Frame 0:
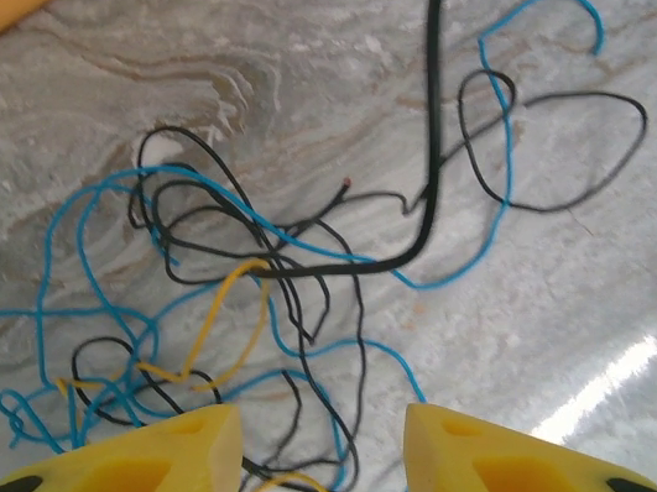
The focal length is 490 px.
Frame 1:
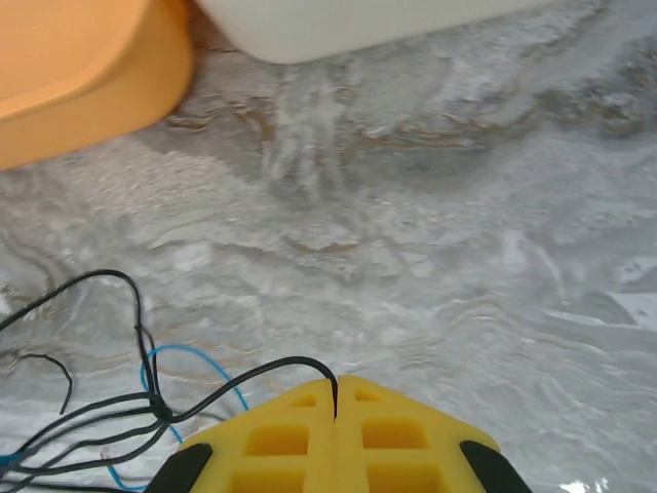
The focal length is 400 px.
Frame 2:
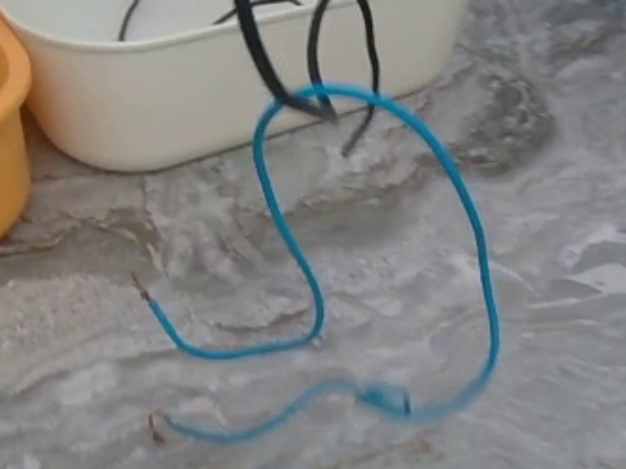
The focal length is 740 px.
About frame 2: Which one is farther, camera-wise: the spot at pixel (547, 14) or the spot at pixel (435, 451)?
spot at pixel (547, 14)
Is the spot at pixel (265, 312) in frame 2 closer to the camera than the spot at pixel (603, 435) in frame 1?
No
